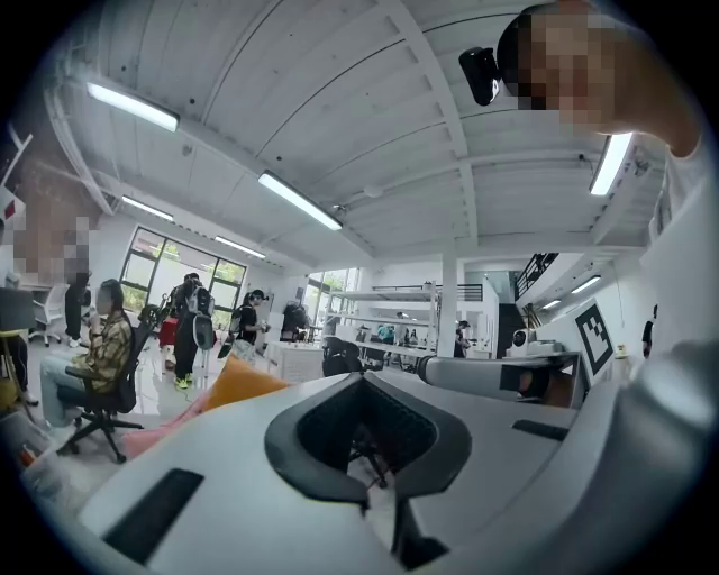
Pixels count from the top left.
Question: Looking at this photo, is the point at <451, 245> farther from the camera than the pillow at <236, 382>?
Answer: yes

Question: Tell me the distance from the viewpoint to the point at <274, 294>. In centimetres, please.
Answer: 545.9 cm

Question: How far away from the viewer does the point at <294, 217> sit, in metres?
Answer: 2.671 m

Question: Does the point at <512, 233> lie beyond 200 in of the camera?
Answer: no

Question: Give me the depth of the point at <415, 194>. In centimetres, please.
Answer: 189.0 cm

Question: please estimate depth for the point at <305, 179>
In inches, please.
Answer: 72.3 in

